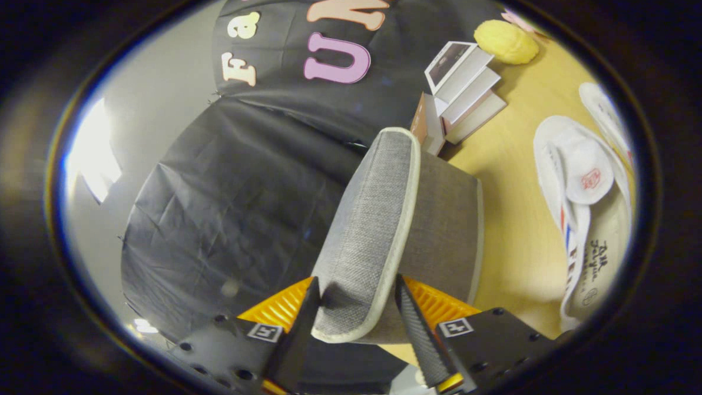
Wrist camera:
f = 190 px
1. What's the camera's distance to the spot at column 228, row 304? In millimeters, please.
about 631 millimeters
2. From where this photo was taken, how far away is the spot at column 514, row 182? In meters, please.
about 0.194 meters
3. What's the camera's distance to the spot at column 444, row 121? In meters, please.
about 0.373 meters
